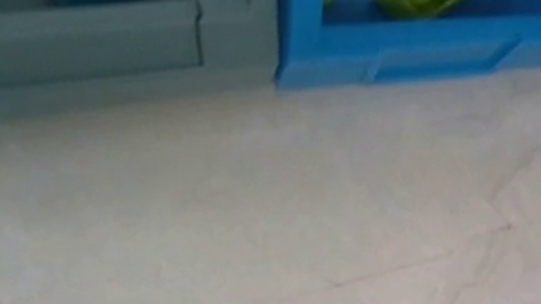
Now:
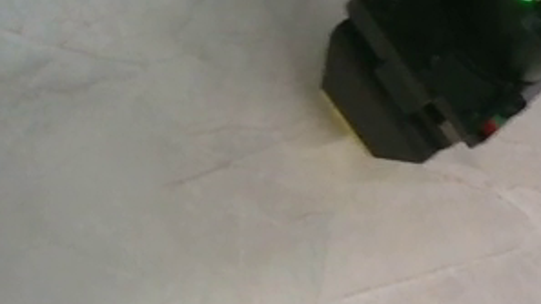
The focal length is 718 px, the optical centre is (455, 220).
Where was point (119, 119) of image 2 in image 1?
out of view
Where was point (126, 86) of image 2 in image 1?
out of view
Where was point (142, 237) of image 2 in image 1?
out of view
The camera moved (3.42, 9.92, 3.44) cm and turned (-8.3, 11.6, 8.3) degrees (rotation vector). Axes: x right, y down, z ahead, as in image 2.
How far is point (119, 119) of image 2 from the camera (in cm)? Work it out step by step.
Match in image 1: out of view, so can't triangulate
Depth ≈ 27.4 cm
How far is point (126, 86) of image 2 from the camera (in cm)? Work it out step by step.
Match in image 1: out of view, so can't triangulate
Depth ≈ 27.8 cm
